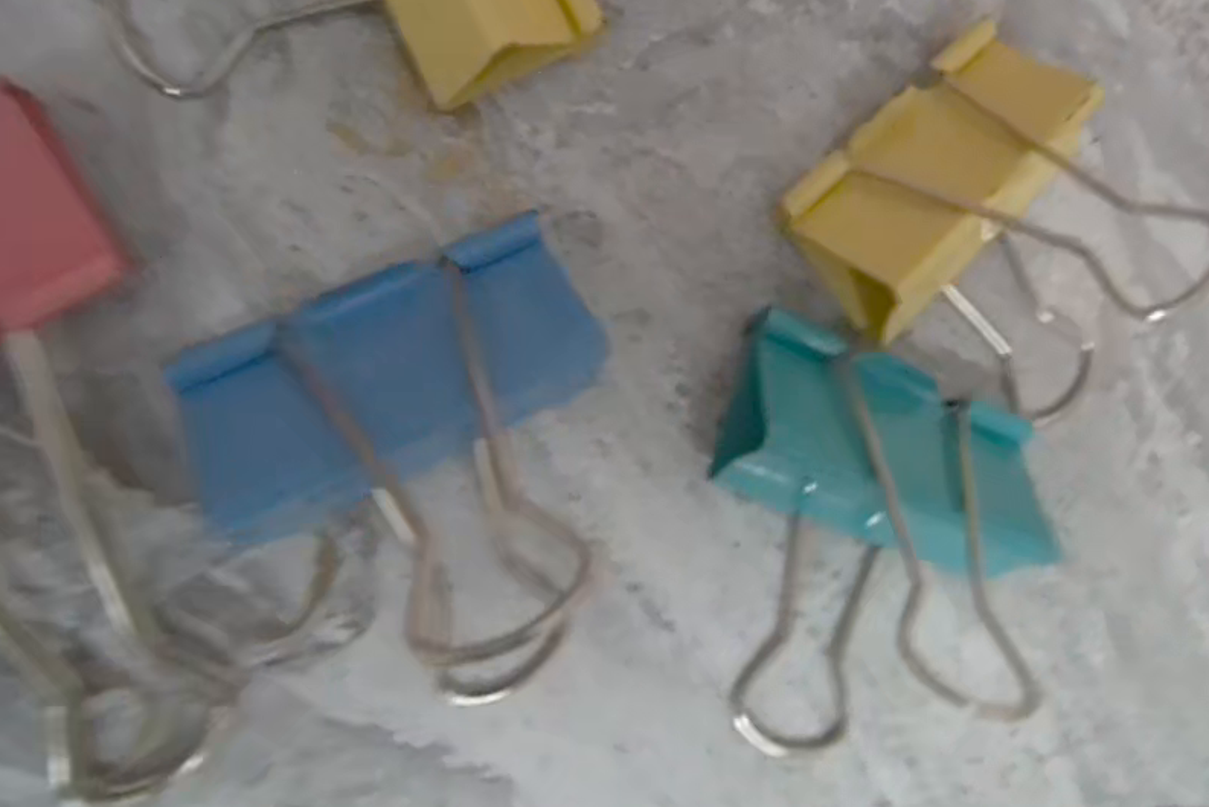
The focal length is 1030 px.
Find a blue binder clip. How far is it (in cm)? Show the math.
Pixel: (383, 379)
Edge pixels: (347, 284), (514, 689)
Size in the image = √((514 − 347)² + (689 − 284)²) = 438 px
Actual size ≈ 5.7 cm
Depth = focal length × actual size ÷ size in the image = 1030 × 5.7 ÷ 438 = 13.4 cm
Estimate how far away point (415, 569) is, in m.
0.14
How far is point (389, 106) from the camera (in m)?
0.14
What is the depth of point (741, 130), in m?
0.16
